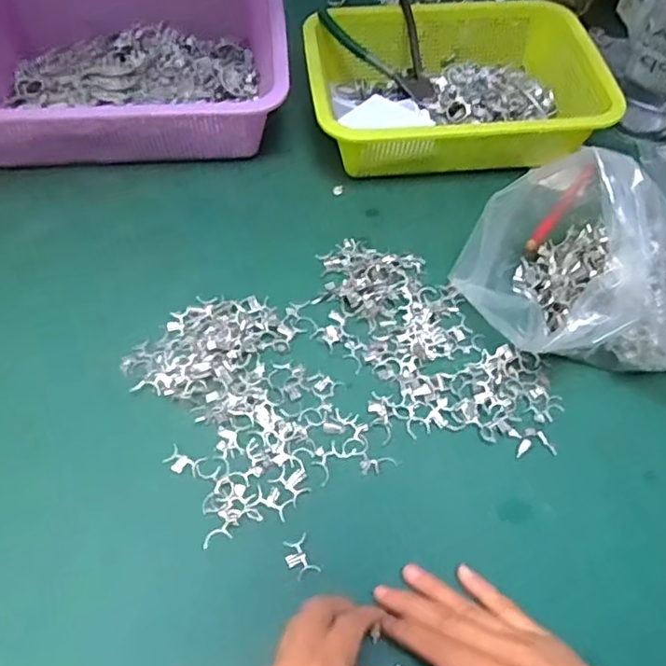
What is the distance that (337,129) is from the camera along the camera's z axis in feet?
1.799

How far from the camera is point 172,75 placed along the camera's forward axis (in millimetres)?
611

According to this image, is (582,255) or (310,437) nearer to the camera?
(310,437)

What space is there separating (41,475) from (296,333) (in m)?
0.201

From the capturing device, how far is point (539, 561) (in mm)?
414

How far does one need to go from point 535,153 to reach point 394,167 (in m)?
0.139

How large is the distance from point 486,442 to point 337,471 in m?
0.106

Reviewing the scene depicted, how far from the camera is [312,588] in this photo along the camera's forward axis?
387mm

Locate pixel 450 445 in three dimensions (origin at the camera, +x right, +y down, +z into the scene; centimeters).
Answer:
(8.2, 7.8, 44.2)

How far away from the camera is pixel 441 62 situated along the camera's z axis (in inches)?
26.17

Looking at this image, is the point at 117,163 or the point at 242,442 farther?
the point at 117,163

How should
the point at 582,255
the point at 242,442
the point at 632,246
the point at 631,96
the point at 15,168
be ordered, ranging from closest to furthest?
the point at 632,246 → the point at 242,442 → the point at 582,255 → the point at 15,168 → the point at 631,96

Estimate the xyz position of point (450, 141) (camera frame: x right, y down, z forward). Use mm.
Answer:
(105, -172, 575)

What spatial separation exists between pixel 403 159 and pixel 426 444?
272mm

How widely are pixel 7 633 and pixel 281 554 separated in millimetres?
162

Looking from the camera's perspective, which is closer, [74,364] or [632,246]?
[632,246]

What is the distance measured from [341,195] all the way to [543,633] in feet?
1.272

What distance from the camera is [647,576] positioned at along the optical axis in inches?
15.87

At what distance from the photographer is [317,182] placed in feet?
1.931

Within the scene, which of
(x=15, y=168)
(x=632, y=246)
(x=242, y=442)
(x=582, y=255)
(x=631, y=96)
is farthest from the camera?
(x=631, y=96)

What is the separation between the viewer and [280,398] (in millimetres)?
456

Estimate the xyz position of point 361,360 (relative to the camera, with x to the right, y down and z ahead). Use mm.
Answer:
(21, 21, 478)

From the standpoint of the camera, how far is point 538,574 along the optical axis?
41.1cm
